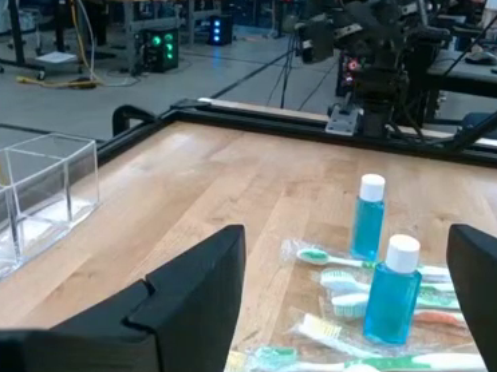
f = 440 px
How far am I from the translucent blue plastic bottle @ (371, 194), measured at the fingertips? 30.8 cm
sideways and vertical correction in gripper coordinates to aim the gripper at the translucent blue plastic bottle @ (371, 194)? 5.2 cm right, 11.3 cm down
